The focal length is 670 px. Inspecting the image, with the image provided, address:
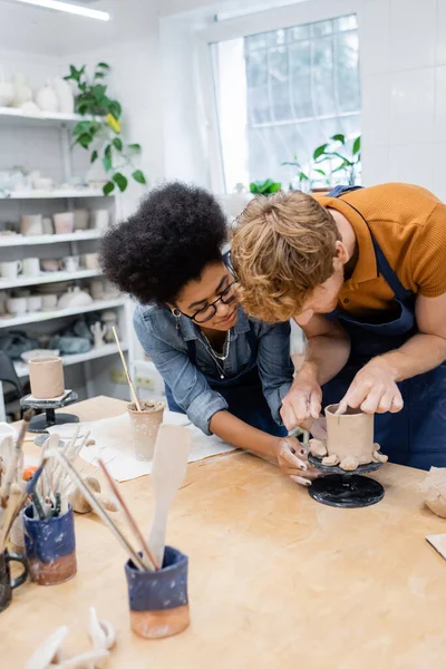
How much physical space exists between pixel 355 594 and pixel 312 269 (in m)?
0.54

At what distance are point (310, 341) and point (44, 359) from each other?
755 mm

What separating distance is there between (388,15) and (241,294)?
7.09 feet

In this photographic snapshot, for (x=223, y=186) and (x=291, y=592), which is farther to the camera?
(x=223, y=186)

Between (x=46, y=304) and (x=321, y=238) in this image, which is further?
(x=46, y=304)

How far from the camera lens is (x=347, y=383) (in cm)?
176

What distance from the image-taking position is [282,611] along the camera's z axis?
0.99m

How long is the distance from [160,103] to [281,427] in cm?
247

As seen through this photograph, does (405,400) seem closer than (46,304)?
Yes

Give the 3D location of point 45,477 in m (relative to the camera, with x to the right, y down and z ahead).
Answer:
(-0.30, 0.24, 1.14)

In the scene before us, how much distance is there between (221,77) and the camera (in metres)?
3.90

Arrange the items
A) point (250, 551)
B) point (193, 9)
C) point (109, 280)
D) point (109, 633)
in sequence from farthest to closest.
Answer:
1. point (193, 9)
2. point (109, 280)
3. point (250, 551)
4. point (109, 633)

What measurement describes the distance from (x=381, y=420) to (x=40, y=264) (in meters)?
2.71

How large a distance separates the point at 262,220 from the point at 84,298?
116 inches

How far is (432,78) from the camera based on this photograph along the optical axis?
2795 mm

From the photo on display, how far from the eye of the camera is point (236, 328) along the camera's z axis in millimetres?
1715

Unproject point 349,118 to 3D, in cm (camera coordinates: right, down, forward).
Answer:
(66, -112, 347)

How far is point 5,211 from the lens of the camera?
4.05 meters

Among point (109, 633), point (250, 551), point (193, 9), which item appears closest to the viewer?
point (109, 633)

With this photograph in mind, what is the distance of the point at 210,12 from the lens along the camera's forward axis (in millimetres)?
3629

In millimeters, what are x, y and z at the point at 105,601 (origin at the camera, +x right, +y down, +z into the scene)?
(-184, 418, 1050)

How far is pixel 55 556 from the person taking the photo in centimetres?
110

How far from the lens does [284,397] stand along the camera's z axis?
1.55 metres
